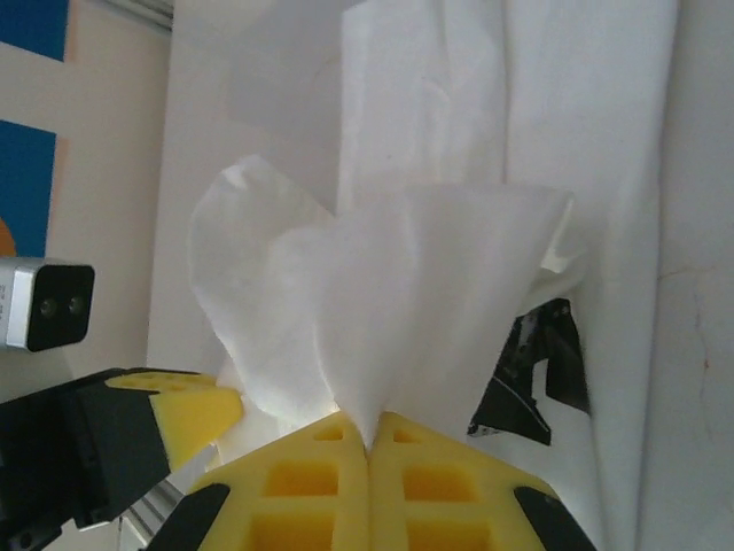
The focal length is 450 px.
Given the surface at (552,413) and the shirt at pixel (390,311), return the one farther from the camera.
surface at (552,413)
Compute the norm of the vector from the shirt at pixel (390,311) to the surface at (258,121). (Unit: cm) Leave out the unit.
38.7
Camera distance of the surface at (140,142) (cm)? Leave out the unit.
71.3
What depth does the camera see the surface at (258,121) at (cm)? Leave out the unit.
44.7
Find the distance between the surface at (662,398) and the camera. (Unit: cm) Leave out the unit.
17.0
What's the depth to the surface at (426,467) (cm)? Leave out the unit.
7.1
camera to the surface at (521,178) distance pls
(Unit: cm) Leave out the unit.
22.4
